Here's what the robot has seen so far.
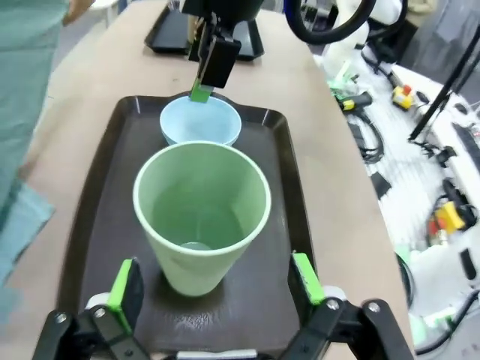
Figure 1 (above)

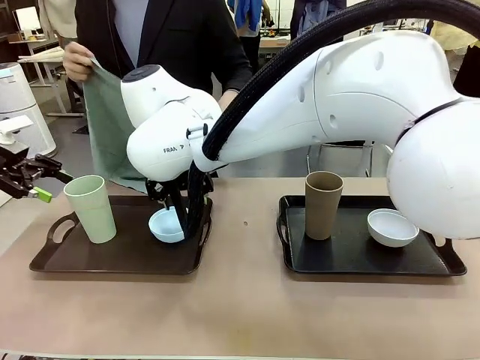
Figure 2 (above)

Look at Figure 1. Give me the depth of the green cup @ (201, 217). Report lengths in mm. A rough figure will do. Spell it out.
two hundred sixty-six millimetres
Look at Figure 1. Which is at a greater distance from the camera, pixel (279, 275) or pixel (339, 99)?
pixel (339, 99)
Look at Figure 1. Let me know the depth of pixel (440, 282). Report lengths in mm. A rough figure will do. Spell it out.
three hundred seventy-six millimetres
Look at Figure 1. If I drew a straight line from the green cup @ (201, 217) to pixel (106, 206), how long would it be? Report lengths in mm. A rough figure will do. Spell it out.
one hundred forty-five millimetres
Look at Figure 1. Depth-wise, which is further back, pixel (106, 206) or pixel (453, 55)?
pixel (453, 55)
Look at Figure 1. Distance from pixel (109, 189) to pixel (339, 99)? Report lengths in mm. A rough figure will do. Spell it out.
seven hundred fourteen millimetres
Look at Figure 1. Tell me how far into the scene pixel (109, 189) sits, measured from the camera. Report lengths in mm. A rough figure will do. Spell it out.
three hundred thirty-nine millimetres
